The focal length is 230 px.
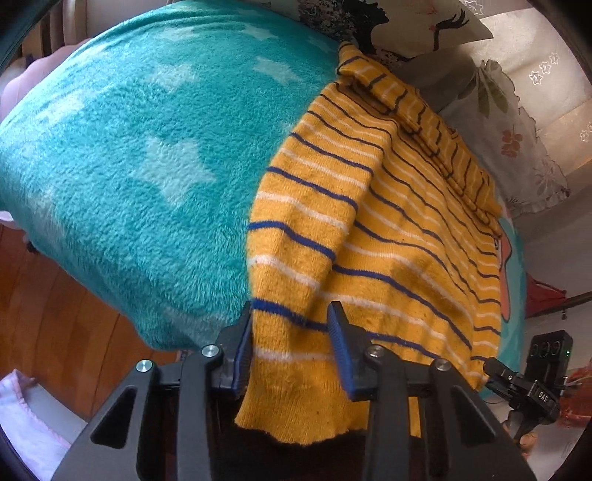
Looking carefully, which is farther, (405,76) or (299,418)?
(405,76)

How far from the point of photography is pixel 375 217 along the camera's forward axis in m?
0.177

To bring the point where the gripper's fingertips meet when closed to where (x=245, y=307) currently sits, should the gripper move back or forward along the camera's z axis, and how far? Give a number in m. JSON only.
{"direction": "back", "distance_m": 0.026}

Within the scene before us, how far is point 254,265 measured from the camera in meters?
0.110

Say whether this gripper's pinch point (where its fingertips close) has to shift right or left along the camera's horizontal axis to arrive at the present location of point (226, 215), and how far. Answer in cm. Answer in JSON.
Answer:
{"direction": "left", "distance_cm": 4.0}

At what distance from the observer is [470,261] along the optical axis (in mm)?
238

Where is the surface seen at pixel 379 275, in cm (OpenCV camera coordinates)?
(5.8, 1.8, 14.6)

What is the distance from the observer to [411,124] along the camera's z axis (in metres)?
0.230

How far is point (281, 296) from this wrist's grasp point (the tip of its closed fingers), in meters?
0.028

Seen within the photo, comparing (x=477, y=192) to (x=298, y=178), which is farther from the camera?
(x=477, y=192)

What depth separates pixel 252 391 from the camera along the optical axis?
0.093 m

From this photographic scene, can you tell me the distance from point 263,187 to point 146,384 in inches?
4.76

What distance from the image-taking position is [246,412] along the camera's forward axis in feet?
0.299

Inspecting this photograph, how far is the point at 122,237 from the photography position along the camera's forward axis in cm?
10.3

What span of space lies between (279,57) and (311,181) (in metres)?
0.197

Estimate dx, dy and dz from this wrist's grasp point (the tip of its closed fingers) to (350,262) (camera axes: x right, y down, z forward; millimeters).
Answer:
(39, -25, 21)

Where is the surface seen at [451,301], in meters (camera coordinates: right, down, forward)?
(0.143, 0.049, 0.166)

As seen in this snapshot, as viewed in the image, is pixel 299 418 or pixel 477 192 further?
pixel 477 192

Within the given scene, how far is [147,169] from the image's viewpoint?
11.9 centimetres

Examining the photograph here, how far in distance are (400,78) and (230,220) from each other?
51.6 cm

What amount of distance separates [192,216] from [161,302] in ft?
0.176

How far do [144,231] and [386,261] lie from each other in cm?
15.8

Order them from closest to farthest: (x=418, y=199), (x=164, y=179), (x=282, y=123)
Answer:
(x=164, y=179) < (x=282, y=123) < (x=418, y=199)

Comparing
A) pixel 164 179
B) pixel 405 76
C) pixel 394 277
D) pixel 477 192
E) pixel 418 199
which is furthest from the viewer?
pixel 405 76

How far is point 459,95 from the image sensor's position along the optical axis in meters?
0.310

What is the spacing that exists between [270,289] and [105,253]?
10.0 centimetres

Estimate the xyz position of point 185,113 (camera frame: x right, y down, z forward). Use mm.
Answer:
(-83, -104, 140)
